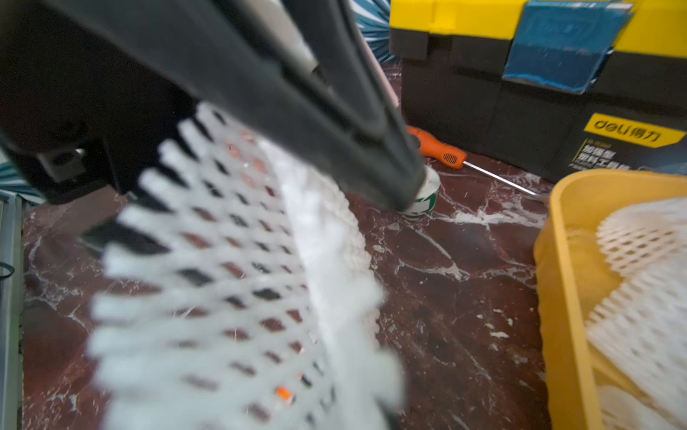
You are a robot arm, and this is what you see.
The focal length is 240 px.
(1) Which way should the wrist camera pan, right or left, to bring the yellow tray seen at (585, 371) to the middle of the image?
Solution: right
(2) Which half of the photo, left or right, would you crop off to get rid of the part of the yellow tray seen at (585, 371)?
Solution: right
